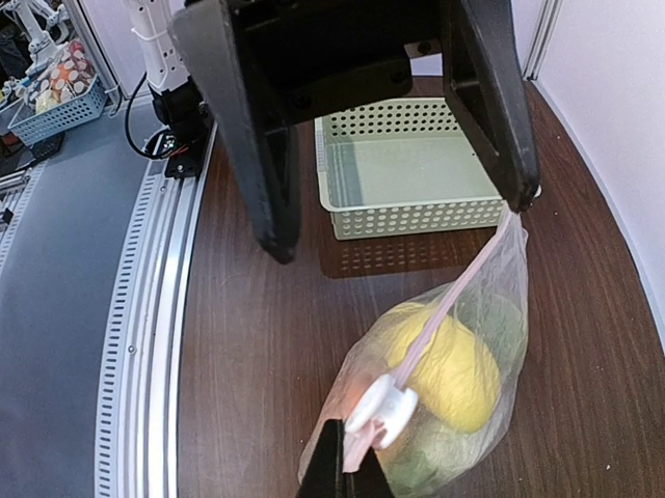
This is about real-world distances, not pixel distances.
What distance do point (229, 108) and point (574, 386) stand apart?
0.49m

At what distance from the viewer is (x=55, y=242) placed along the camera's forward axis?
50.5cm

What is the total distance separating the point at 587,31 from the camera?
1.589ft

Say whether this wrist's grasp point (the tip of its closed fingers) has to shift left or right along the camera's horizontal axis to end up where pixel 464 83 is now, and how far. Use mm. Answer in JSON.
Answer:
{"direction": "right", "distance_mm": 41}

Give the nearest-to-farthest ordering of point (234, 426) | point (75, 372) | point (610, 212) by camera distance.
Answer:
point (234, 426), point (75, 372), point (610, 212)

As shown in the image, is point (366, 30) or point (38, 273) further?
point (38, 273)

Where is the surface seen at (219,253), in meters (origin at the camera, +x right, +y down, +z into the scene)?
(-0.167, 0.009, 0.480)

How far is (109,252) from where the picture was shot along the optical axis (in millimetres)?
488

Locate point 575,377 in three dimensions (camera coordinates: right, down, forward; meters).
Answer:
(0.310, 0.170, 0.367)

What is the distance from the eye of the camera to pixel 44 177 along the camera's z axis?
596 mm

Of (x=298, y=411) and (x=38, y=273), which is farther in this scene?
(x=38, y=273)

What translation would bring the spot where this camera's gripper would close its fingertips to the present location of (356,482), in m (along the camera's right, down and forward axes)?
(0.002, -0.006, -0.031)

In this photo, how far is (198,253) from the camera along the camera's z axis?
482mm

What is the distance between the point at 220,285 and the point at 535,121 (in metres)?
0.66

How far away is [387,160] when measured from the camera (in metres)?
0.55

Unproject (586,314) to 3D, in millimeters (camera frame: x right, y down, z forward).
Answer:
(352, 96, 407)

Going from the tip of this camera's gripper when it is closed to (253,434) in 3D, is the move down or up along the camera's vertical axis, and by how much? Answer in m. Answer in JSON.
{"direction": "down", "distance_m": 0.161}

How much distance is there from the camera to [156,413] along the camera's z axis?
14.45 inches

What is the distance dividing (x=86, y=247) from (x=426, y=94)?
69.6cm

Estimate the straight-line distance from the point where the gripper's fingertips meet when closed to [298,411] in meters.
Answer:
0.31

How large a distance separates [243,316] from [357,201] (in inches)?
9.06

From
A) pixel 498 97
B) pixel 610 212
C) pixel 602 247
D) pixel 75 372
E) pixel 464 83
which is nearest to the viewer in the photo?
pixel 498 97

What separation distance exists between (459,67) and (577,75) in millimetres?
713

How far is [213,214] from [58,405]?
15.11 inches

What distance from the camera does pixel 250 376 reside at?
1.294 ft

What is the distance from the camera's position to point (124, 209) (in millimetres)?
532

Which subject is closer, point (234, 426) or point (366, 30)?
point (366, 30)
